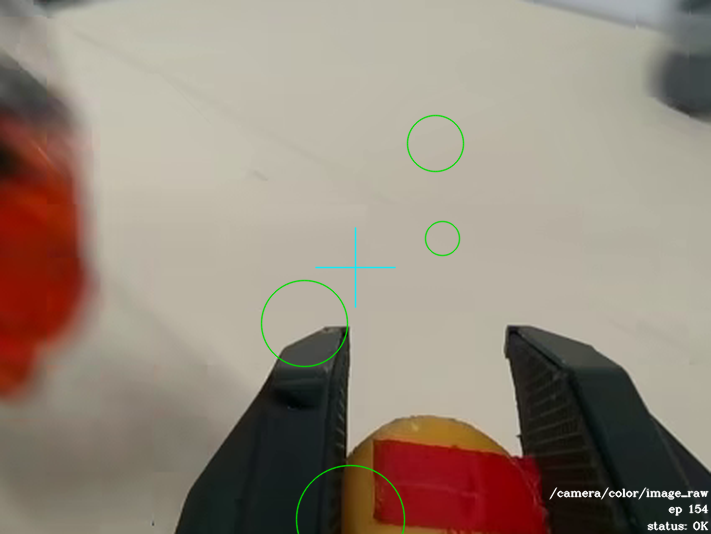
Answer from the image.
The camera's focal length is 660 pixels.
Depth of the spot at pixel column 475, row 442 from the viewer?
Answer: 3.3 inches
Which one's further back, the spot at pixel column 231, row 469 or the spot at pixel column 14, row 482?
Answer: The spot at pixel column 14, row 482
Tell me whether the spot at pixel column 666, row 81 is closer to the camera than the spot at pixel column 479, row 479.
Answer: No
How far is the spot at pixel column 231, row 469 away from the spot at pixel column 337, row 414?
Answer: 0.6 inches
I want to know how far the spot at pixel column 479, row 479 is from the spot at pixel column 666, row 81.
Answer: 17.5 inches
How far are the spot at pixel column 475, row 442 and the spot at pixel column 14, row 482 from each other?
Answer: 8.0 inches
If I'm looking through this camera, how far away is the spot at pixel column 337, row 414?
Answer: 3.0 inches
